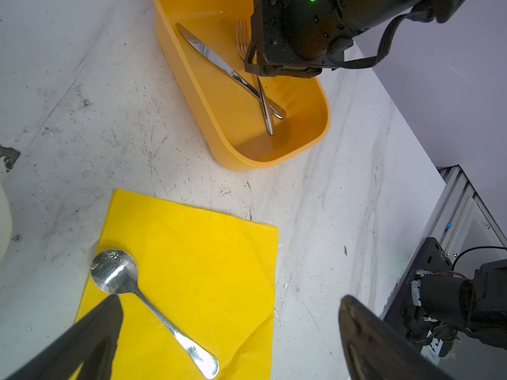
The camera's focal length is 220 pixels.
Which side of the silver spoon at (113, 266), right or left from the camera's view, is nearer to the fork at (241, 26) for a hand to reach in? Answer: Right
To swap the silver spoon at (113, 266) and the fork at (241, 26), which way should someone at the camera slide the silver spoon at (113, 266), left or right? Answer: Right
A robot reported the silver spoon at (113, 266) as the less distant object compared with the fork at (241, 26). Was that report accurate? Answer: Yes
